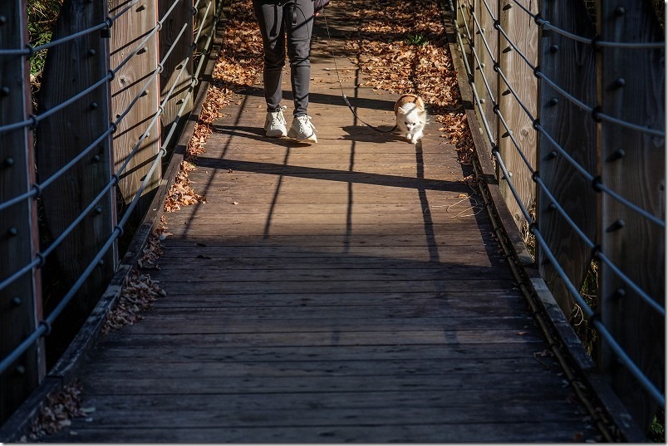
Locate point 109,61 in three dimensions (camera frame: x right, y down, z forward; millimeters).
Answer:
(-1076, -772, 4301)

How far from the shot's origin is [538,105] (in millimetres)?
4438

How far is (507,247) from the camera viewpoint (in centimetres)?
451

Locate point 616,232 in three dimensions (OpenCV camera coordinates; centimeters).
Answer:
(103, 3, 326)

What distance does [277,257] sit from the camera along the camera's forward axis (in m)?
4.48

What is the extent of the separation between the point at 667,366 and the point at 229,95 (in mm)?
5560

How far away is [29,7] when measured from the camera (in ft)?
30.3

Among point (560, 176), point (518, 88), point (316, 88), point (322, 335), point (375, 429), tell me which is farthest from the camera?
point (316, 88)

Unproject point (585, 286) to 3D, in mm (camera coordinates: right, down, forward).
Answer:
(2337, 587, 8352)

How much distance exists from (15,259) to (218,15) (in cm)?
681

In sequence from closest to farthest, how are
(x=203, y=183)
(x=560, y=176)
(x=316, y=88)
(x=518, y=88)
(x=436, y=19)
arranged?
(x=560, y=176)
(x=203, y=183)
(x=518, y=88)
(x=316, y=88)
(x=436, y=19)

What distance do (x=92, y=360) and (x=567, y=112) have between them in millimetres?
2576

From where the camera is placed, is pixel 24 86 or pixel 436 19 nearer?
pixel 24 86

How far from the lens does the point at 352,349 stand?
11.3 ft

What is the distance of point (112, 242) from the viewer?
4223 millimetres

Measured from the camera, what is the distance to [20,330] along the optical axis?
2.97 metres

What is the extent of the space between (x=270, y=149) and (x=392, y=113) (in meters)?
1.39

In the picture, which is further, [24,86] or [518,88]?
[518,88]

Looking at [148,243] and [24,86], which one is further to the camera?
[148,243]

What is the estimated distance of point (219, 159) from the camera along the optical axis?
612cm

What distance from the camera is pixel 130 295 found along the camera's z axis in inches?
154

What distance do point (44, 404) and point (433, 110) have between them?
5.00 m

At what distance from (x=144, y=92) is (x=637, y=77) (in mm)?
3151
